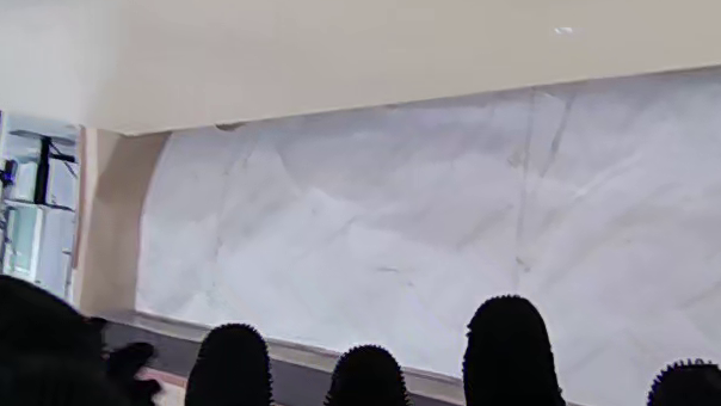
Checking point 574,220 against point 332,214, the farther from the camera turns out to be point 332,214.
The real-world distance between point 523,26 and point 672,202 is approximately 0.207m.
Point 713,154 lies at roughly 0.502m from the camera.
